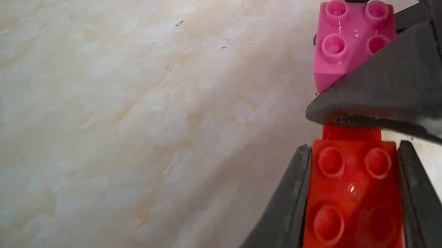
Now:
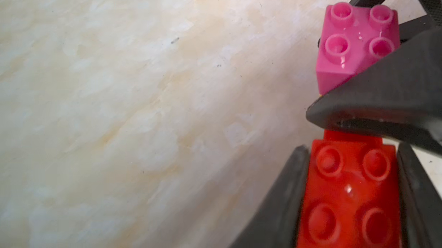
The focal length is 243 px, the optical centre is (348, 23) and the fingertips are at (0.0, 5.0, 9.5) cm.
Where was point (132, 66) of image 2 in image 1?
[139, 49]
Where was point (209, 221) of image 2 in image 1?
[222, 192]
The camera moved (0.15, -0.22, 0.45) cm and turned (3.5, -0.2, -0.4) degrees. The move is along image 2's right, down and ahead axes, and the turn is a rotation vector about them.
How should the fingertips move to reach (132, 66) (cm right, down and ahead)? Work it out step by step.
Same point in image 1: (139, 49)
Lens distortion: small
Corrected for the turn = (139, 49) rotated by (-3.5, 0.2, 0.4) degrees = (139, 63)
Disparity in x = 139 - 132 = 7 px, too small to triangulate
Estimated depth ≈ 21.6 cm
Right of the camera ≈ -19.3 cm
Down from the camera ≈ 3.6 cm
From the fingertips = (right, down, depth) - fingertips = (-19.3, 3.6, 21.6) - (0.0, 5.0, 9.5) = (-19.3, -1.4, 12.1) cm
Would closing now pinch that exact spot? no
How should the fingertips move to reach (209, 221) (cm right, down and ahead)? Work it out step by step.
Same point in image 1: (222, 192)
Lens distortion: small
Corrected for the turn = (222, 192) rotated by (-3.5, 0.2, 0.4) degrees = (216, 214)
Disparity in x = 216 - 209 = 7 px, too small to triangulate
Estimated depth ≈ 14.9 cm
Right of the camera ≈ -8.6 cm
Down from the camera ≈ 11.4 cm
From the fingertips = (right, down, depth) - fingertips = (-8.6, 11.4, 14.9) - (0.0, 5.0, 9.5) = (-8.6, 6.4, 5.4) cm
Would closing now pinch that exact spot? no
